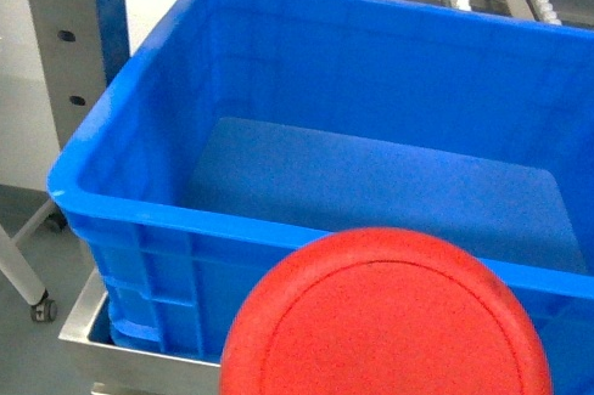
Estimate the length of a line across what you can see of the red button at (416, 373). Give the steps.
Physical span ≈ 4.3 cm
Opposite edges: (222, 373), (548, 373)
Span in the image = 548 - 222 = 326 px
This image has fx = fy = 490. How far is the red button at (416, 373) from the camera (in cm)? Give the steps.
Depth = focal length × physical span / span in the image = 490 × 4.3 / 326 = 6.5 cm
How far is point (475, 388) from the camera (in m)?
0.063
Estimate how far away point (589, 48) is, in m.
0.451
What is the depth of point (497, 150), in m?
0.545
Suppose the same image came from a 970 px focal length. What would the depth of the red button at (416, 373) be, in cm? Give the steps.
Depth = focal length × physical span / span in the image = 970 × 4.3 / 326 = 12.8 cm
